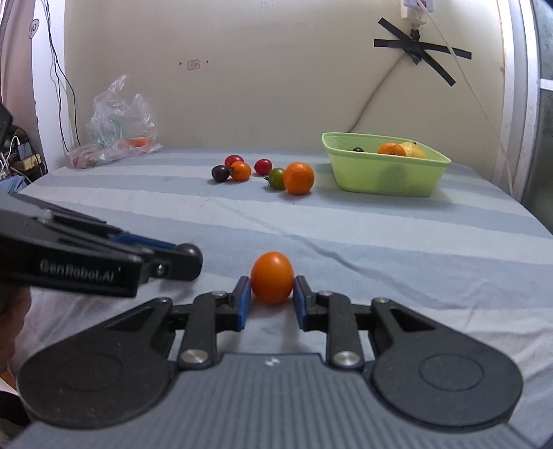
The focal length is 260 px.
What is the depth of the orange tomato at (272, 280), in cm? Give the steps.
True size ≈ 3.0 cm
Edge pixels: (265, 253), (279, 303)
Apparent size = √((279 − 265)² + (303 − 253)²) = 52 px
Depth = focal length × true size ÷ apparent size = 260 × 3.0 ÷ 52 = 15.0 cm
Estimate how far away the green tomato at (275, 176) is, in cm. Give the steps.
True size ≈ 2.7 cm
Edge pixels: (275, 168), (276, 190)
Apparent size = √((276 − 275)² + (190 − 168)²) = 22 px
Depth = focal length × true size ÷ apparent size = 260 × 2.7 ÷ 22 = 31.9 cm
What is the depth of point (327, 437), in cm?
3.3
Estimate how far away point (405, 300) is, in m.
0.15
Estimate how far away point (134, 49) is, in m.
0.51
